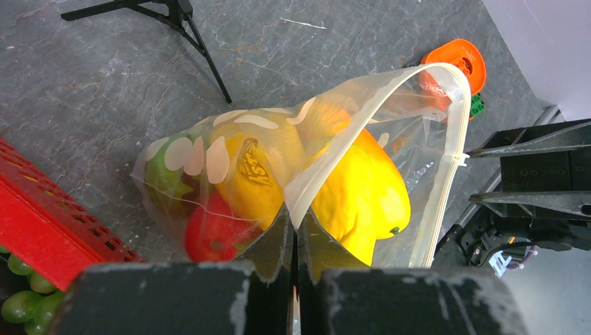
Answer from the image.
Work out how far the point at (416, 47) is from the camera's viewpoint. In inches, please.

19.5 in

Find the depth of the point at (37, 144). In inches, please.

11.6 in

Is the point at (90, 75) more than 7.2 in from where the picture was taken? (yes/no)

Yes

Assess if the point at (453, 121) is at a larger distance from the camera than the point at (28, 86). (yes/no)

No

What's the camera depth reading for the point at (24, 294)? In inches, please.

7.6 in

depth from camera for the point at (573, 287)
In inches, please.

23.4 in

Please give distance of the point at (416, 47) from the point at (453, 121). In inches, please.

14.3 in

